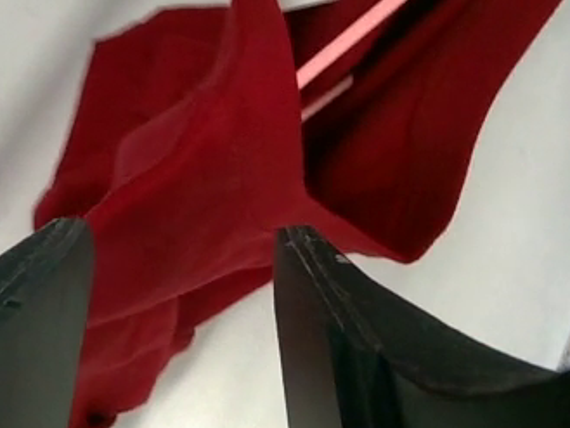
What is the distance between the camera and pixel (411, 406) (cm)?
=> I'd estimate 5.8 cm.
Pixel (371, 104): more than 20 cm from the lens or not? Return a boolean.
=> True
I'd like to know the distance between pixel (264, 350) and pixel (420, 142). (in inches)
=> Straight line: 11.2 in.
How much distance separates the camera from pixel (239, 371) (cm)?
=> 48.6 cm.
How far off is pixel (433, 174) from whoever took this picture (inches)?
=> Approximately 9.7 in.
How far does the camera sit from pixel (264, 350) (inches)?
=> Depth: 19.4 in.
